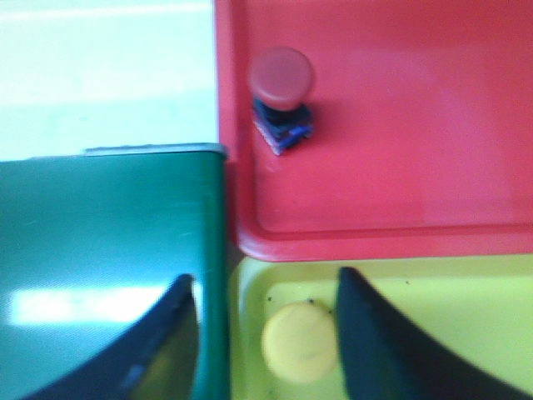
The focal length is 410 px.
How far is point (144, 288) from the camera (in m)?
0.216
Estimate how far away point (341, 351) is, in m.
0.109
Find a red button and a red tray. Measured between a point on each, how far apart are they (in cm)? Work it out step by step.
Red button: at (280, 71), depth ≈ 23.8 cm
Red tray: at (415, 164), depth ≈ 30.1 cm
Offset in the image plane ≈ 11.3 cm
Depth offset = 30.1 - 23.8 = 6.3 cm
Straight-line distance = √(offset in the image plane² + depth offset²) = √(11.3² + 6.3²) = 12.9 cm
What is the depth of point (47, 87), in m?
0.329
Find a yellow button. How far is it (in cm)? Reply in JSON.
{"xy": [298, 341], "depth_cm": 20.1}
